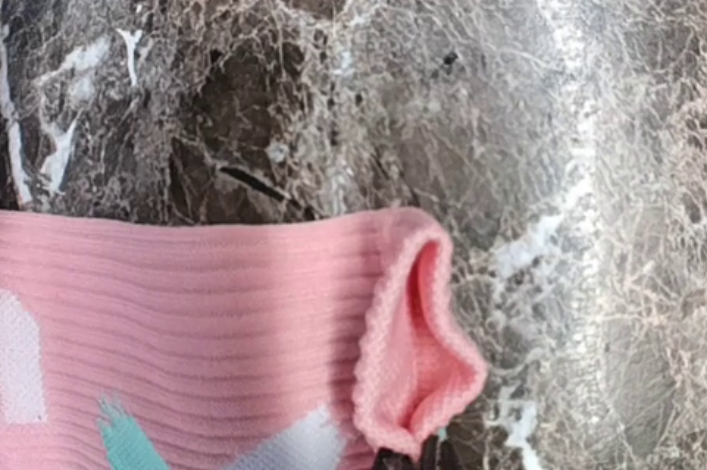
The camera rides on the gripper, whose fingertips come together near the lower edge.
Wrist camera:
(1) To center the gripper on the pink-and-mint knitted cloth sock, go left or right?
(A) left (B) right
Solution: A
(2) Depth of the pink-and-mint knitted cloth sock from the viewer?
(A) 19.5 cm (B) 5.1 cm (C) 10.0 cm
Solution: C
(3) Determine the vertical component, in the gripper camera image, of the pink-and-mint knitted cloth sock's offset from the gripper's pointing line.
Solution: up by 0.9 cm
